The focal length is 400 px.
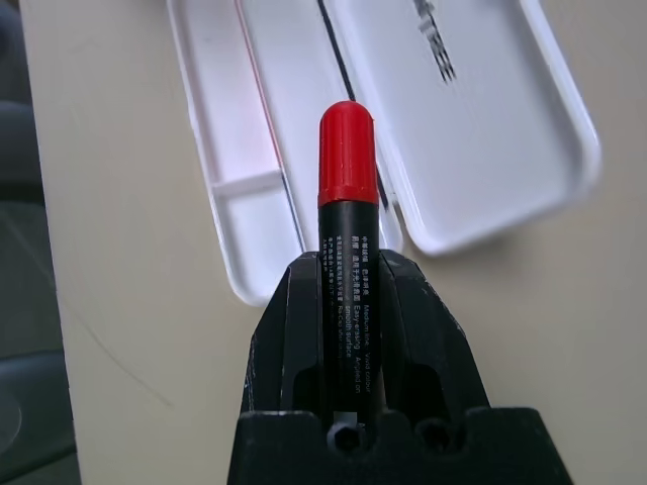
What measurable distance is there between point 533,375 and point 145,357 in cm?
18.8

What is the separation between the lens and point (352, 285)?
4.49 inches

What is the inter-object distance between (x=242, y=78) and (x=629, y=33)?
0.244 m

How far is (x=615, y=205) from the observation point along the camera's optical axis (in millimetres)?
222

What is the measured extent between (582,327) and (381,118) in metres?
0.151

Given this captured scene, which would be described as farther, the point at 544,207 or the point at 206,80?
the point at 206,80

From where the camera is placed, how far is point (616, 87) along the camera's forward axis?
0.784 feet

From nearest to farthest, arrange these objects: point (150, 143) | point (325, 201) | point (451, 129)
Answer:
point (325, 201) → point (451, 129) → point (150, 143)

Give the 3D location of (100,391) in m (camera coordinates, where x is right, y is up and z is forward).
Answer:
(-0.097, -0.067, 0.176)

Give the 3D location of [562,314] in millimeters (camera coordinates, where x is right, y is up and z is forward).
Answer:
(127, -38, 205)

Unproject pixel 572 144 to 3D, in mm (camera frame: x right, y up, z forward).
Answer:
(85, 32, 132)

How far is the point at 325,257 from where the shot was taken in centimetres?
11.9

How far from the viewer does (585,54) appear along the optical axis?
0.243m

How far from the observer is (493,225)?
0.160 m

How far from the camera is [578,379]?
19.8 centimetres

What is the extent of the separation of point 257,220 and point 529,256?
0.145 meters

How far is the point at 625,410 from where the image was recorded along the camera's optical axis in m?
0.196

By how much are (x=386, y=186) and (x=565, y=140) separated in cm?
8.7

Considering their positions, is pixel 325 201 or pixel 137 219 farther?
pixel 137 219

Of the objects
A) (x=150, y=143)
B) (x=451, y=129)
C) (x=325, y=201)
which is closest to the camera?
(x=325, y=201)

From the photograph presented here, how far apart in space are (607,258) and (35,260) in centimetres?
102.1

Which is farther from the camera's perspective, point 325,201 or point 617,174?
point 617,174

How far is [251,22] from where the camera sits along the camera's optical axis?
0.225 m
